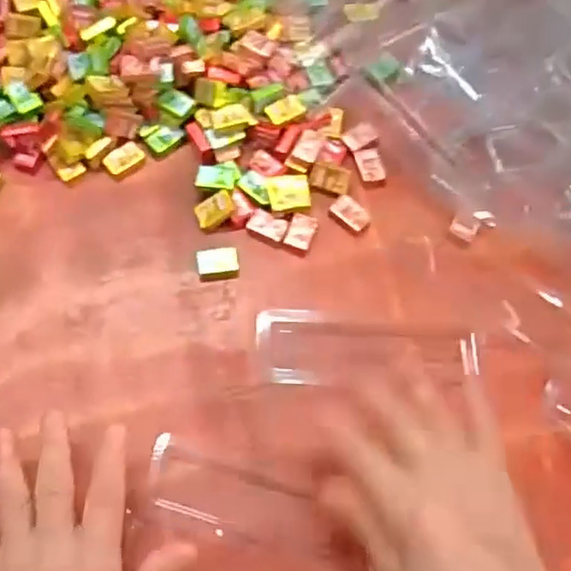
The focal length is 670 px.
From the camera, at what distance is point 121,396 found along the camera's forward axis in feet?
1.28

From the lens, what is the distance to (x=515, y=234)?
1.470 feet

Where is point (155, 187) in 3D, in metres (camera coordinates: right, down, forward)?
(-0.090, -0.067, 0.450)

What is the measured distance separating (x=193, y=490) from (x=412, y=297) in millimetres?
182

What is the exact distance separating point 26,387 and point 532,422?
30.1 centimetres

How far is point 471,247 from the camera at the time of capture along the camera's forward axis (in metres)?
0.45

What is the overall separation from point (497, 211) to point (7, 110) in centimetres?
33.4

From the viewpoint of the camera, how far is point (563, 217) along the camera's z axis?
44.9 cm

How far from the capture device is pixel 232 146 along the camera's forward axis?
1.506ft

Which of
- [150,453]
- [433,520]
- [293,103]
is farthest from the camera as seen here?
[293,103]

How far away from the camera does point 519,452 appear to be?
404 millimetres

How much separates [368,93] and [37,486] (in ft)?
1.13

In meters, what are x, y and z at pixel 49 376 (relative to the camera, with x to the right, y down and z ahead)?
(-0.142, 0.054, 0.389)

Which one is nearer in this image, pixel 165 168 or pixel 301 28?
pixel 165 168

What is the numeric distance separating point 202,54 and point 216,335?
0.664 ft

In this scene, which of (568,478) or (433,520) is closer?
(433,520)

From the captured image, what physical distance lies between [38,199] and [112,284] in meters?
0.08

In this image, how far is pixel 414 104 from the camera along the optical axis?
1.599 feet

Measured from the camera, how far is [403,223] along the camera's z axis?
458 mm

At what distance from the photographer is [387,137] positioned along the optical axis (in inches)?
18.89

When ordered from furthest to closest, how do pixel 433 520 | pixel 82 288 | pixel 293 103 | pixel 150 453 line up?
pixel 293 103
pixel 82 288
pixel 150 453
pixel 433 520

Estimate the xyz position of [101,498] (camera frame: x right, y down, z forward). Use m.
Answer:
(-0.091, 0.106, 0.326)

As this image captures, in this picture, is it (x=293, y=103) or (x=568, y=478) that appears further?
(x=293, y=103)
